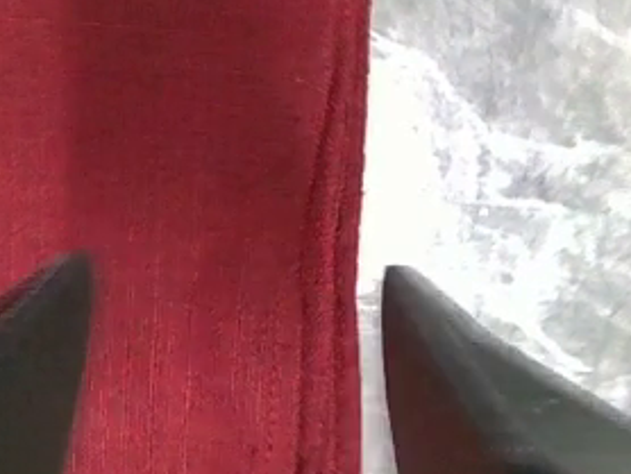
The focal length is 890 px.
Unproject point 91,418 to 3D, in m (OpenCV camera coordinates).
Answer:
(-0.052, 0.042, 0.208)

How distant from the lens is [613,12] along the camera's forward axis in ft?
0.663

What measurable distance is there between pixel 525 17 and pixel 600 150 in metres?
0.037

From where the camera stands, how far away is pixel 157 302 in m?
0.202

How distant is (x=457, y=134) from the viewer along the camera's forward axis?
0.205 metres

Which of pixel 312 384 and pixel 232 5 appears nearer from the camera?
pixel 232 5

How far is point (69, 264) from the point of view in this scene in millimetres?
141

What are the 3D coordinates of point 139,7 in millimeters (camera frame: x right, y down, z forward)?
(-37, -48, 182)

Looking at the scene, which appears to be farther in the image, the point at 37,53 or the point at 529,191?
the point at 529,191

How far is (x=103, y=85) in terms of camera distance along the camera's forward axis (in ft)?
0.608

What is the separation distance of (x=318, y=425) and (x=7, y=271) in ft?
0.263

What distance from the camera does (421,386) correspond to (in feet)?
0.367

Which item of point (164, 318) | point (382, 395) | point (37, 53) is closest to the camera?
point (37, 53)

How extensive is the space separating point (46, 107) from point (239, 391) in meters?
0.078

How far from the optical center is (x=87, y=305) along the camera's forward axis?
15.1cm

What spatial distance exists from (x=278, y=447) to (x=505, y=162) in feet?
0.282

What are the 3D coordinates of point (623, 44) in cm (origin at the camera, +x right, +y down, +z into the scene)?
(7.0, -4.4, 20.5)

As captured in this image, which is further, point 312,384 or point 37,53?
point 312,384

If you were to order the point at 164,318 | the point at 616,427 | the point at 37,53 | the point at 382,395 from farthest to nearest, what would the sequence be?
the point at 382,395, the point at 164,318, the point at 37,53, the point at 616,427

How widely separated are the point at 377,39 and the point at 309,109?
0.88 inches

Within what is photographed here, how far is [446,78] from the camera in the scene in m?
0.201

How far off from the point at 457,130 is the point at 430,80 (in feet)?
0.044

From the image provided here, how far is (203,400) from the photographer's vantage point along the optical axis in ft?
0.686
